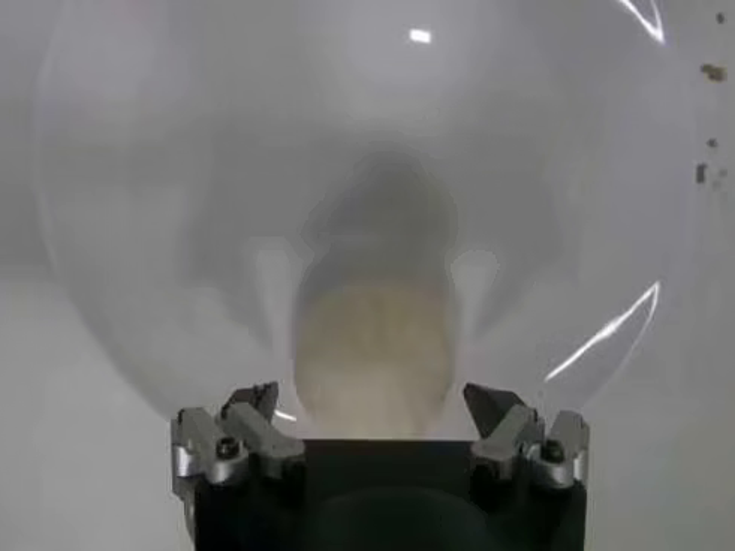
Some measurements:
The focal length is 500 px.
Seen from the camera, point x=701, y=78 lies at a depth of 0.28 meters.
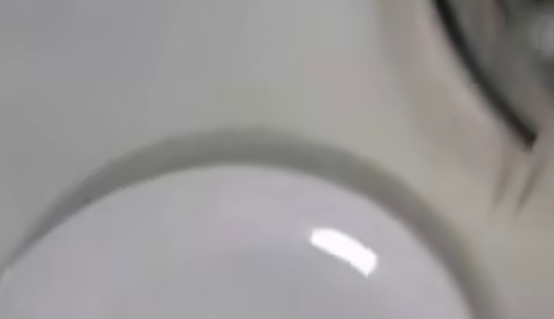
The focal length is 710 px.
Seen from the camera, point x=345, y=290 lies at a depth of 0.45 meters.
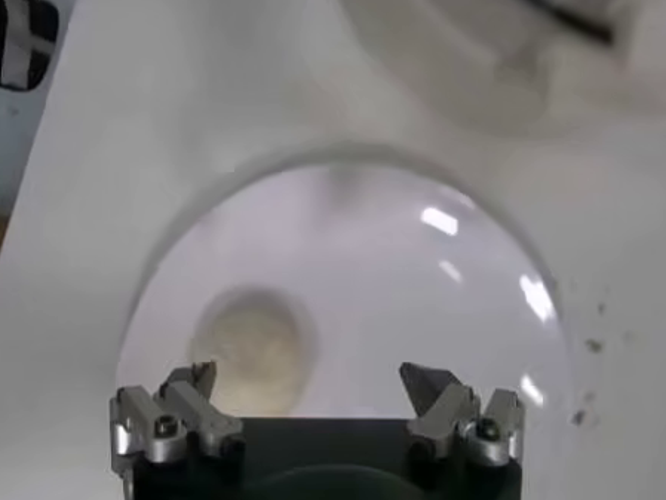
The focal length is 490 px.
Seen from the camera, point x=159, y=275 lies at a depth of 0.32 meters.
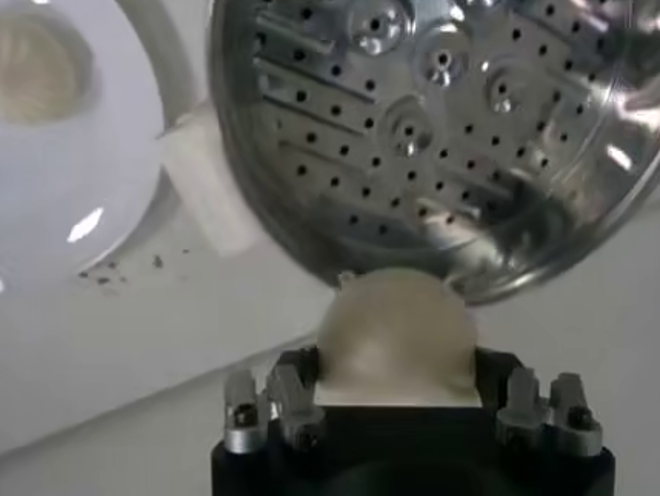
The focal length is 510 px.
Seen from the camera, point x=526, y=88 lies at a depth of 0.33 meters.
